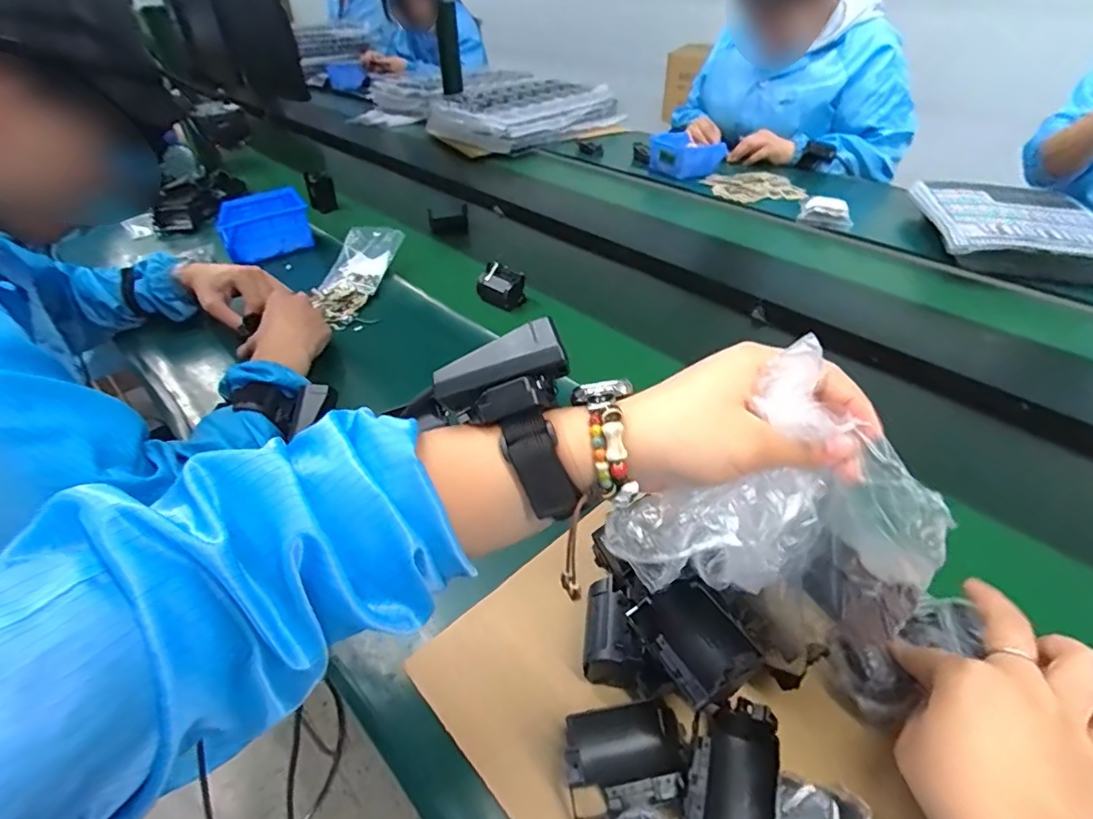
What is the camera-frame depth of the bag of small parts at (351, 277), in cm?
81.5
